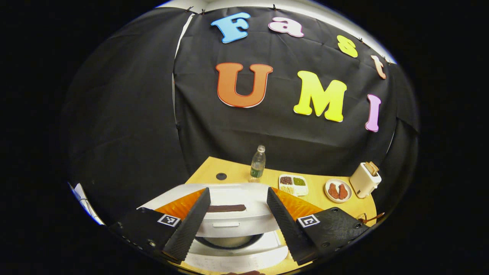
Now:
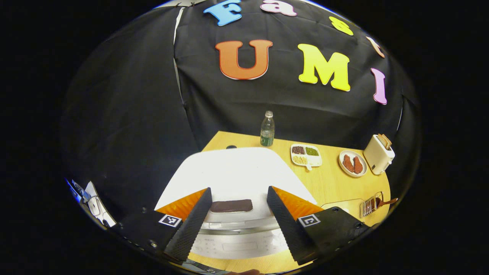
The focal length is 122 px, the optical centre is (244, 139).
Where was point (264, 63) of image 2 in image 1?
[261, 91]
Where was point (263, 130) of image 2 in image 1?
[254, 162]
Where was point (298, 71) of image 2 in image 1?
[293, 101]
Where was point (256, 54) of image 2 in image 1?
[255, 80]
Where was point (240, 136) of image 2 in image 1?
[230, 164]
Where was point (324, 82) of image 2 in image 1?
[318, 113]
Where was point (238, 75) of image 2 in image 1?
[234, 102]
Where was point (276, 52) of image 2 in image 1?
[275, 79]
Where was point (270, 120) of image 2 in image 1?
[261, 154]
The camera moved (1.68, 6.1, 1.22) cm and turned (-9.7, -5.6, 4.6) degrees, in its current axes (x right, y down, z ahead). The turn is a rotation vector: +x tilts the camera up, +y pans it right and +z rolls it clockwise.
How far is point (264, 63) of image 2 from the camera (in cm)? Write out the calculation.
Match in image 1: (261, 91)
Lens distortion: too large to triangulate
Depth by eye ≈ 50.8 cm
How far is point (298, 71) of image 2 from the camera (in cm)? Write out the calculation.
Match in image 1: (293, 101)
Lens distortion: too large to triangulate
Depth by eye ≈ 49.1 cm
